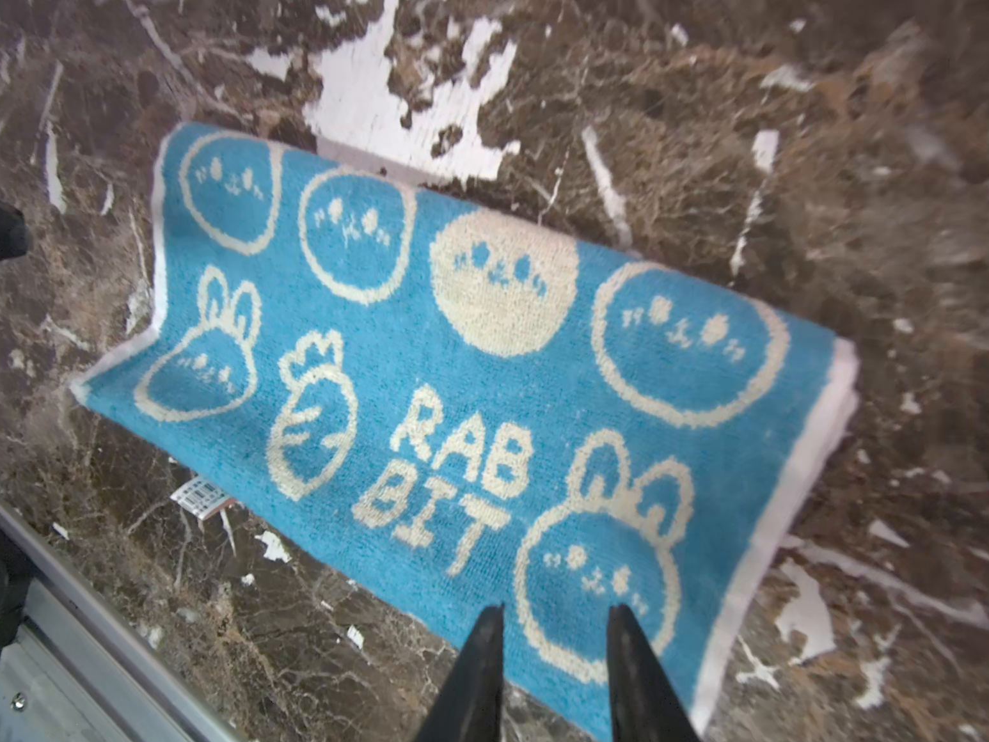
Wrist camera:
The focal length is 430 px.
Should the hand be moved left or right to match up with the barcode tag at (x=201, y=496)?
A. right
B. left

B. left

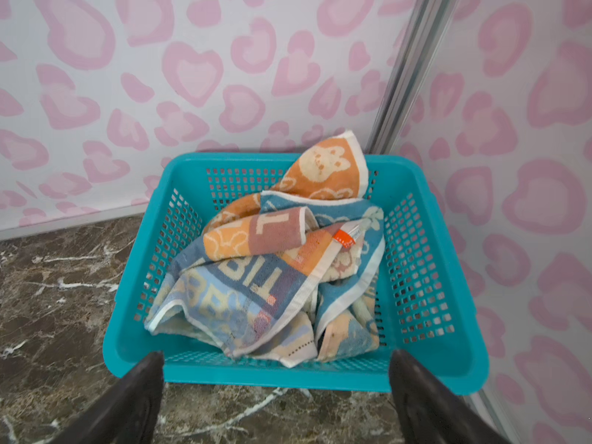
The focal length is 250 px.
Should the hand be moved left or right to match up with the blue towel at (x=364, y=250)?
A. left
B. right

B. right

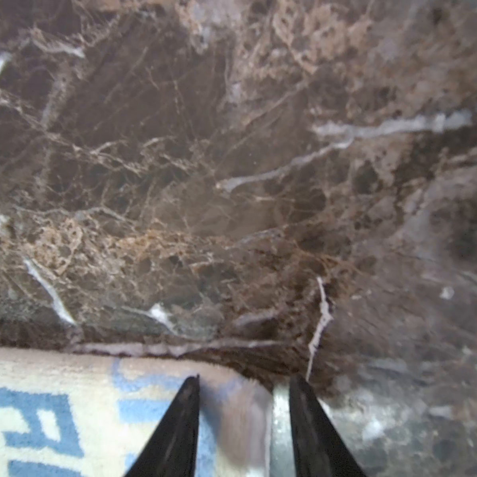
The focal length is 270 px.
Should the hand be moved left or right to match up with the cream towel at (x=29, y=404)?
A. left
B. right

A. left

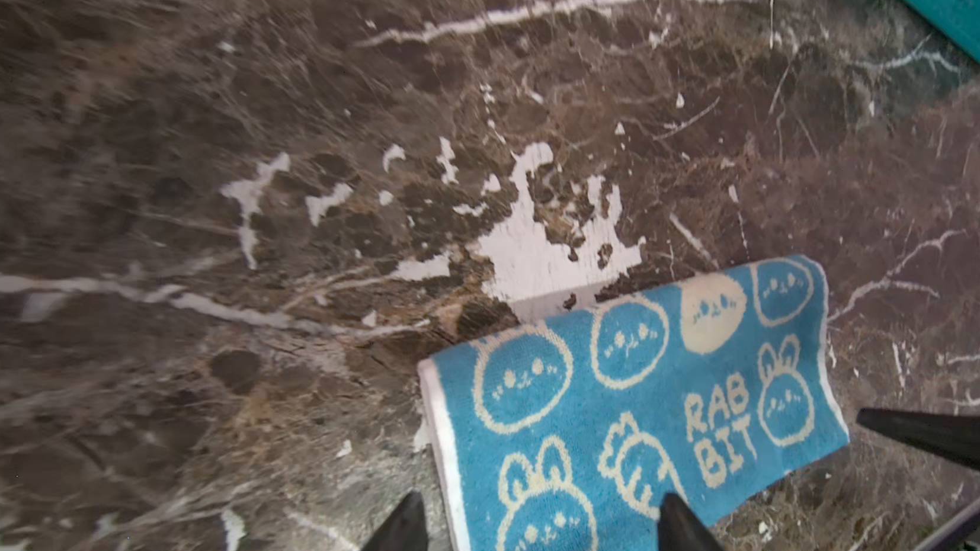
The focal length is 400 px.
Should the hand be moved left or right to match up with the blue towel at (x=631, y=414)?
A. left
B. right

B. right

